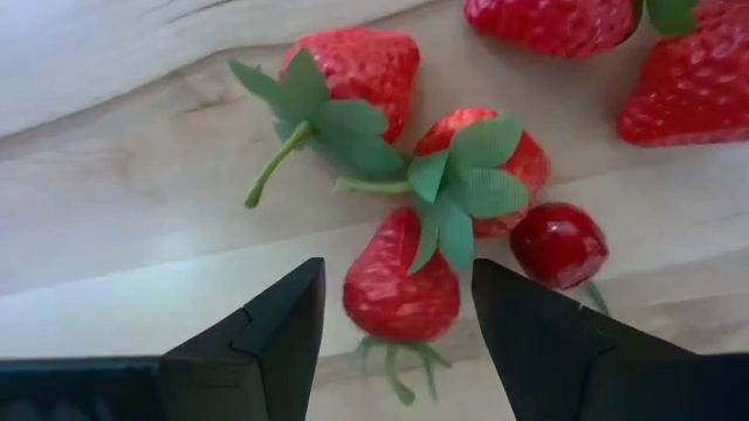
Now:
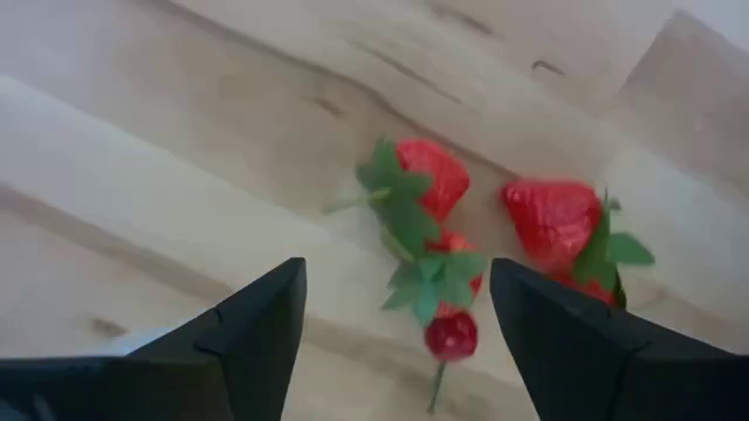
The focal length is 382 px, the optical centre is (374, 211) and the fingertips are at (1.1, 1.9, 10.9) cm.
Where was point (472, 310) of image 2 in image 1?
[557, 200]
